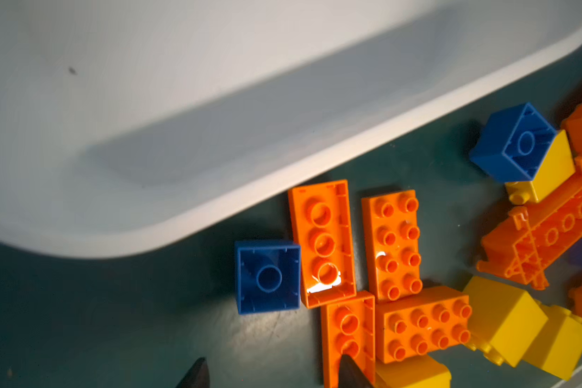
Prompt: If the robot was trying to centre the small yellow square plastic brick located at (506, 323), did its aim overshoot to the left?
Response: yes

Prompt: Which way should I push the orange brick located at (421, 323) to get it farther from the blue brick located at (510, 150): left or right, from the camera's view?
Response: left

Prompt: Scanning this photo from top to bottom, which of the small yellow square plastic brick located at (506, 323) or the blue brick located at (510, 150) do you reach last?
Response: the small yellow square plastic brick

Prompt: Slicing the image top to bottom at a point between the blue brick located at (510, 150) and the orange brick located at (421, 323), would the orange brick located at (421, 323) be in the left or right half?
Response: left

